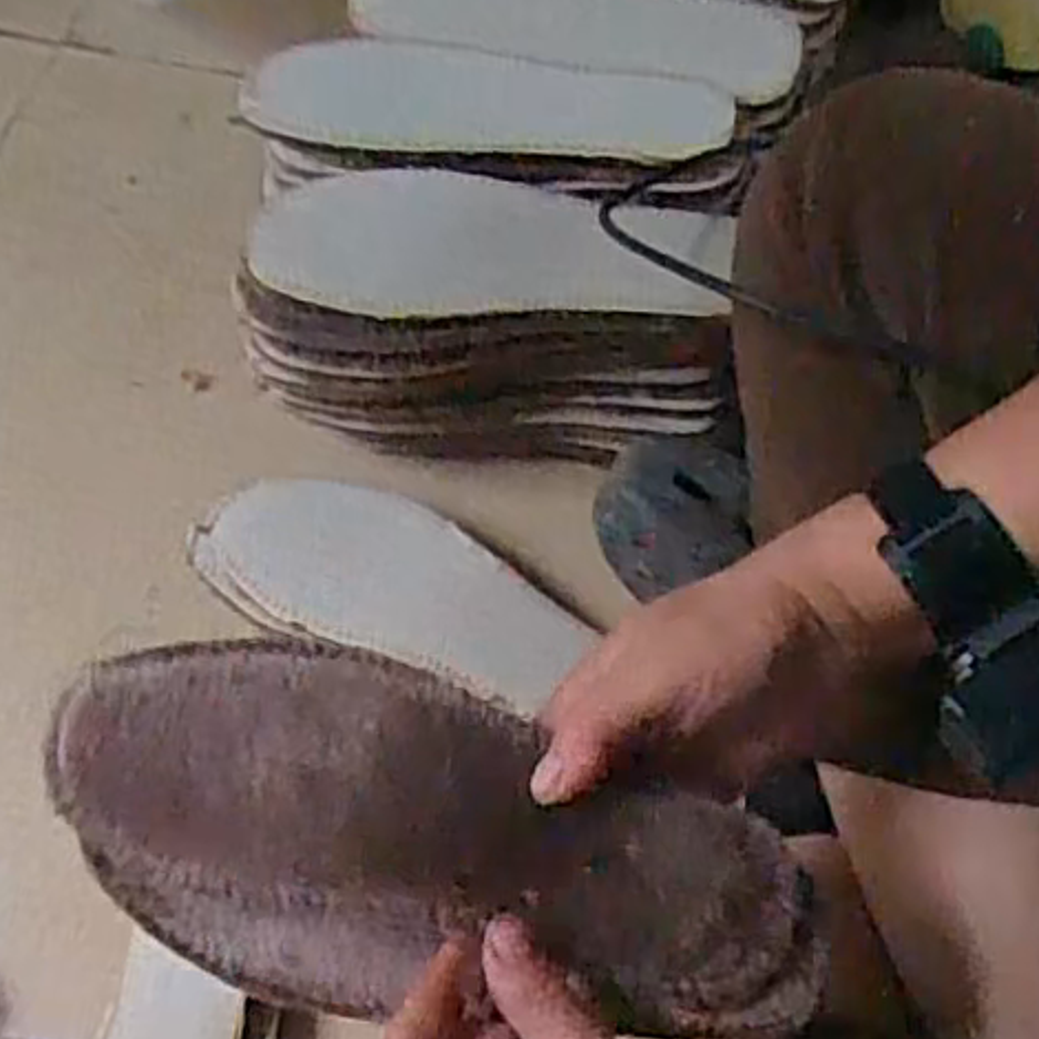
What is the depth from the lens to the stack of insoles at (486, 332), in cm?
65.0
